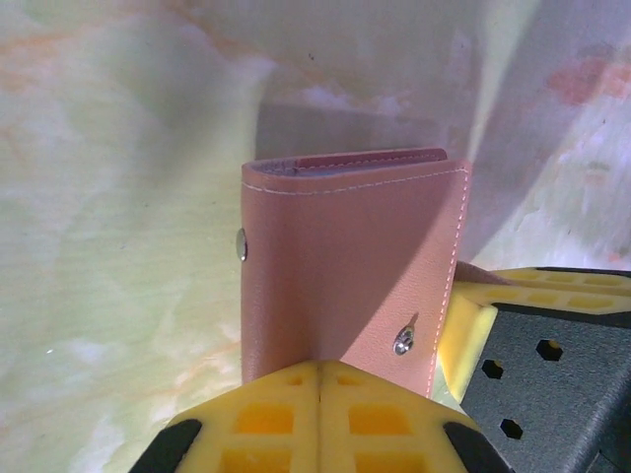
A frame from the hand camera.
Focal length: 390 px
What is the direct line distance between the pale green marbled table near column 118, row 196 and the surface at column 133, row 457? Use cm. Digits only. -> 5.9
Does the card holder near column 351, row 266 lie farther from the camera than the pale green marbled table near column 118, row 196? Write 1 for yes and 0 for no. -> 1
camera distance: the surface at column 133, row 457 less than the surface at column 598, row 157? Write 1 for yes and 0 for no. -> 1
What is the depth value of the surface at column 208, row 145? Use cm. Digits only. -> 7.7
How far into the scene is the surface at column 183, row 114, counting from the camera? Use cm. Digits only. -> 7.3
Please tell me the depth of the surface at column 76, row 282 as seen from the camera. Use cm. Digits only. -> 6.8
